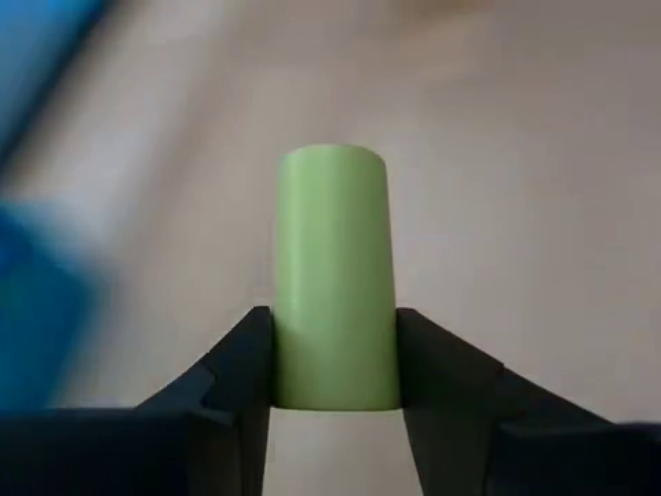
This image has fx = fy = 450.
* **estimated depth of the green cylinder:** 9.8 cm
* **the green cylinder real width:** 2.7 cm
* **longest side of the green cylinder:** 6.0 cm
